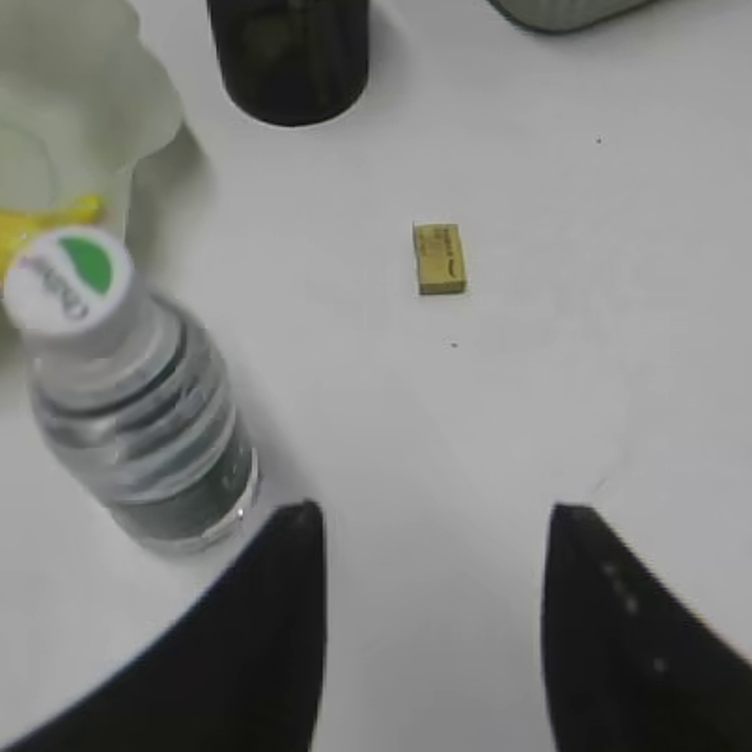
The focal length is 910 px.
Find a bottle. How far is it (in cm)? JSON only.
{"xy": [129, 390], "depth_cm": 25.0}
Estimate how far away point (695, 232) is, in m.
0.447
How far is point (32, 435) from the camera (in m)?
0.385
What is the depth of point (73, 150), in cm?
44.9
